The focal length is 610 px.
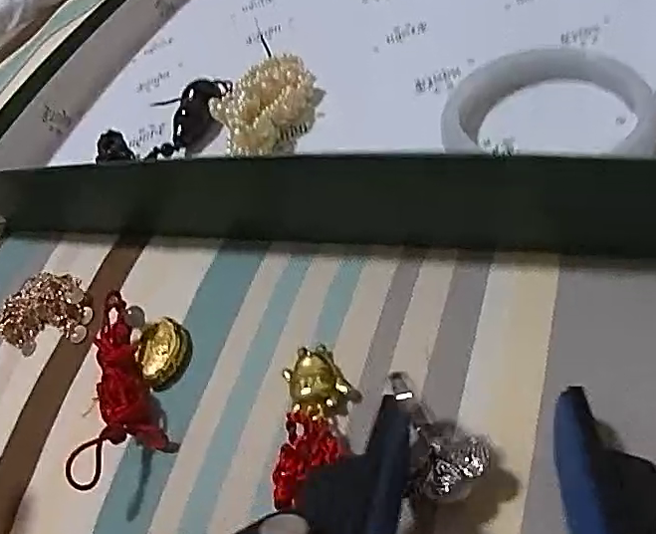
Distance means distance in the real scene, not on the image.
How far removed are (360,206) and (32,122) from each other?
20.0 cm

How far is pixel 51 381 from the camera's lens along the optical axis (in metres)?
0.18

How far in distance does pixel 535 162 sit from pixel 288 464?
0.08m

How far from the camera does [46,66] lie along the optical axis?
0.901 feet

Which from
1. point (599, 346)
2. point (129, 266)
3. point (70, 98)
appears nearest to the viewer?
point (599, 346)

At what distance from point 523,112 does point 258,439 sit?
0.427 ft

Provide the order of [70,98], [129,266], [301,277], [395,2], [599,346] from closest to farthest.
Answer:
[599,346] → [301,277] → [129,266] → [395,2] → [70,98]

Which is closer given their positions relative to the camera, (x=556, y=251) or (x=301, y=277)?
(x=556, y=251)

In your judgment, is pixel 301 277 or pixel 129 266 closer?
pixel 301 277

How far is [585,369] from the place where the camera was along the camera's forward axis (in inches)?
5.00

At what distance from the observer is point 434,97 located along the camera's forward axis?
20.7cm

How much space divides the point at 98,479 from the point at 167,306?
5.7 centimetres

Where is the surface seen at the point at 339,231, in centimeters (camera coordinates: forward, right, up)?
(17.1, 0.3, 1.0)

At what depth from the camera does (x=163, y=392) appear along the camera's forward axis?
163 millimetres

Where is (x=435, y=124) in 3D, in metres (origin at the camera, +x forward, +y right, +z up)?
(0.197, 0.035, 0.048)

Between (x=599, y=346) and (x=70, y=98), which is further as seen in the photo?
(x=70, y=98)

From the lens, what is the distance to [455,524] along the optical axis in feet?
0.38

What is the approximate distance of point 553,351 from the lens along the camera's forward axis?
5.22 inches

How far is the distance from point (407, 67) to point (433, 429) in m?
0.15

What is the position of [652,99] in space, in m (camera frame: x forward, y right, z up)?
(0.162, 0.097, 0.052)

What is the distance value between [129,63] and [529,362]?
0.28m

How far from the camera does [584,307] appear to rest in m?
0.14

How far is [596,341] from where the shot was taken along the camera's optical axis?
13.0 centimetres
